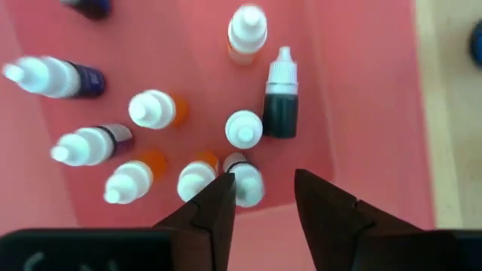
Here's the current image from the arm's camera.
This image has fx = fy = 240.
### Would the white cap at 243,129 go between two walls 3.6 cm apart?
yes

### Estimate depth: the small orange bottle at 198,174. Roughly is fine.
11 cm

